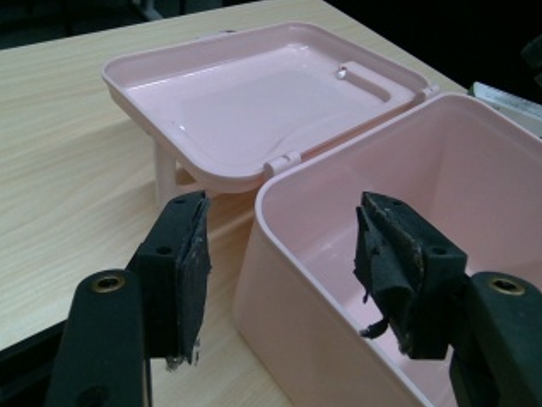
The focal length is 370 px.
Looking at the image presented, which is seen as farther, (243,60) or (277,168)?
(243,60)

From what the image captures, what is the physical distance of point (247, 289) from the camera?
21.3 centimetres

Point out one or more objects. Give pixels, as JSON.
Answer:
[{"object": "box wall", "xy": [318, 281]}]

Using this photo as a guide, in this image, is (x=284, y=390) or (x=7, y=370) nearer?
(x=7, y=370)

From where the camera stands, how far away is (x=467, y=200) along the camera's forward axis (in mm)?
311

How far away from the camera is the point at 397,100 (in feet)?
0.973

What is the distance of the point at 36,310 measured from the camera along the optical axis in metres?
0.240

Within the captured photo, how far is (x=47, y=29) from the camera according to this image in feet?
4.954

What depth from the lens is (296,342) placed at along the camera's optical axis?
19.1cm

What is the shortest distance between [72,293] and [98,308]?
0.730 ft

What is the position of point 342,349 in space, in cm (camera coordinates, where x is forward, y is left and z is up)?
(15.7, -3.0, -6.2)

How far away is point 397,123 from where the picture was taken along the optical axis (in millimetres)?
247

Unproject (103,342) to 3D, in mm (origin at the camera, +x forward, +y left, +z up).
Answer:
(56, 26, -22)

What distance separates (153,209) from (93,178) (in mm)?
62

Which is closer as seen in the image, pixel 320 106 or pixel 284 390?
pixel 284 390

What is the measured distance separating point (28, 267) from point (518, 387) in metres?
0.293

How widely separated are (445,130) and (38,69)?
1.367ft

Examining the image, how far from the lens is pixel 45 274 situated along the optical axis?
10.10 inches
